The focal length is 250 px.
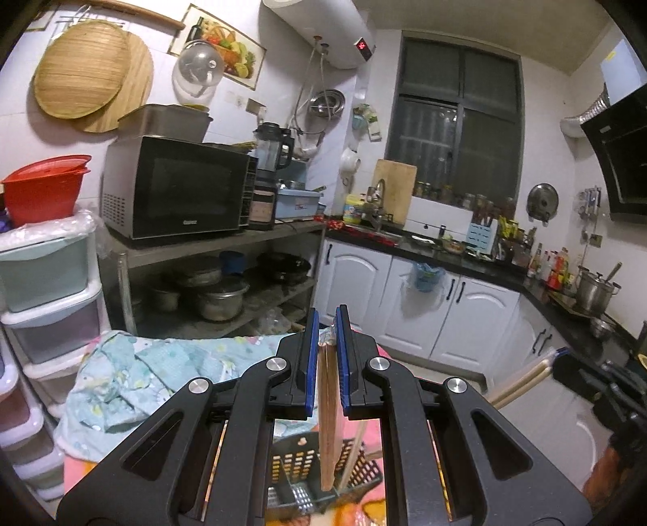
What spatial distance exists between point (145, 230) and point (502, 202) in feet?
7.02

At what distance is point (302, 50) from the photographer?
4.087ft

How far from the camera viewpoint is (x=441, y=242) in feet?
5.45

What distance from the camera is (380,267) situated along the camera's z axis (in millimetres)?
1410

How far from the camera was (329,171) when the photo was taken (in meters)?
1.70

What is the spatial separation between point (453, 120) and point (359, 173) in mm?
967

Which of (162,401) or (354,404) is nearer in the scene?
(354,404)

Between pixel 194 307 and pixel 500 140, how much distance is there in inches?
91.59

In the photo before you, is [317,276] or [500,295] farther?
[317,276]

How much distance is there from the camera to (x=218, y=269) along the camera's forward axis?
93.4cm

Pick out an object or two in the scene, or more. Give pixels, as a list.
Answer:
- black utensil basket (309, 477)

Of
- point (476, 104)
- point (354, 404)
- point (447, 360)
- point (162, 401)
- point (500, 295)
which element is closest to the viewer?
point (354, 404)

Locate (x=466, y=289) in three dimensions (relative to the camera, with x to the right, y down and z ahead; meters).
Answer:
(0.796, 0.173, 1.225)

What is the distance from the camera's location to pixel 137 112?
0.44 m

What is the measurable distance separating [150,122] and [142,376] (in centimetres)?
58.3

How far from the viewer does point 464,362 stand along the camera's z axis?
4.251ft

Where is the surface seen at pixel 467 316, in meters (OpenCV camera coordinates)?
(0.833, 0.338, 1.242)

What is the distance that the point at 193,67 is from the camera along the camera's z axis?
67.7 centimetres
